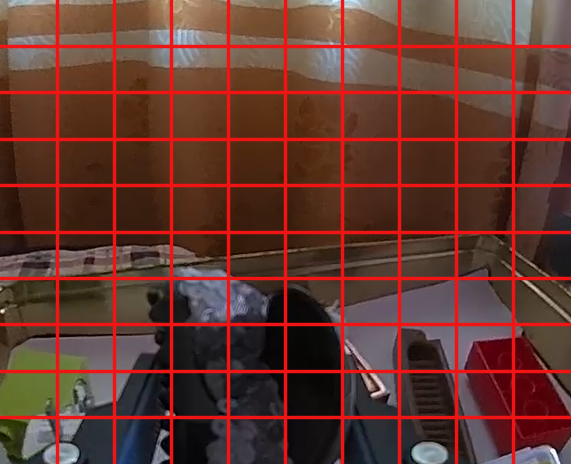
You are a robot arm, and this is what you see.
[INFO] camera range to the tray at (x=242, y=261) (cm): 24
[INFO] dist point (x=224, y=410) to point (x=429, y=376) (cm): 14
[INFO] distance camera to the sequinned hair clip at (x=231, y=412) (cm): 10
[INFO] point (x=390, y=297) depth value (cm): 27
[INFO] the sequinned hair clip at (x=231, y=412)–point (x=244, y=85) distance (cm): 39
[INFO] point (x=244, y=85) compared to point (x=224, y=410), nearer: point (x=224, y=410)
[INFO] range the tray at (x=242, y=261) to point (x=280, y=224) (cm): 24
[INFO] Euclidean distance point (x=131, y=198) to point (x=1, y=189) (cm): 16
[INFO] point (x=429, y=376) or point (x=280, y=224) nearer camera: point (x=429, y=376)
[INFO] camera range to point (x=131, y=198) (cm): 48
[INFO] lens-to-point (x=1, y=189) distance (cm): 46
